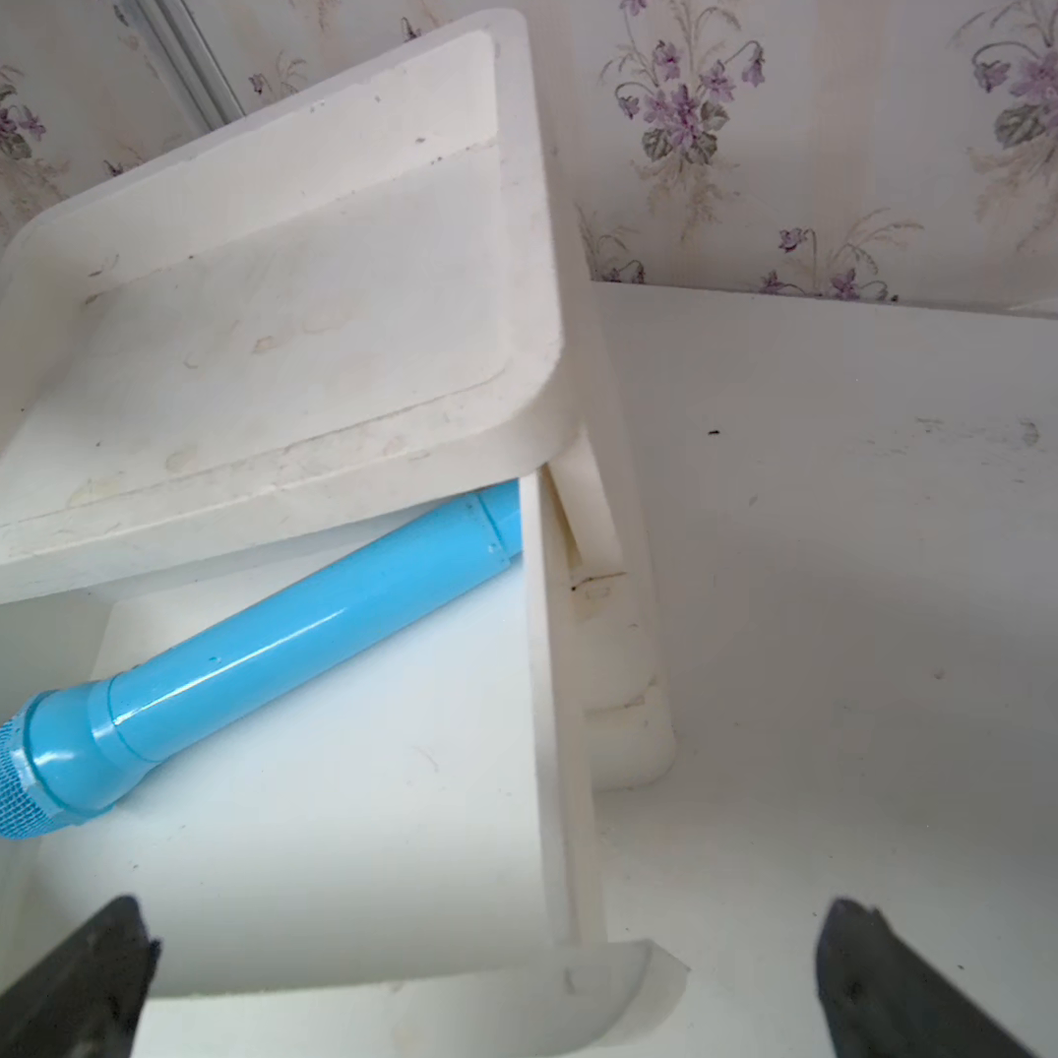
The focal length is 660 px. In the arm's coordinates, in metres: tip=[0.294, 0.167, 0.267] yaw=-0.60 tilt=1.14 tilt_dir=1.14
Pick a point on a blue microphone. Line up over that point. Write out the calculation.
Blue microphone: at (236, 658)
Going straight down, the gripper lands at: (551, 980)
Gap right in the image ≈ -0.121 m
Gap up in the image ≈ 0.103 m
Image right, in the arm's axes = (cos(yaw), sin(yaw)) = (cos(-0.60), sin(-0.60)) = (0.825, -0.565)
Image up, in the arm's axes = (-sin(yaw), cos(yaw)) = (0.565, 0.825)
Move = gap right × image right + gap up × image up = -0.121 × (0.825, -0.565) + 0.103 × (0.565, 0.825) = (-0.042, 0.153) m
Target = tip + move = (0.294, 0.167) + (-0.042, 0.153) = (0.252, 0.320) m
Distance to move = √((-0.042)² + 0.153²) = 0.159 m
Lined up before the move (within 0.02 m)? 0.159 ≥ 0.02, so no
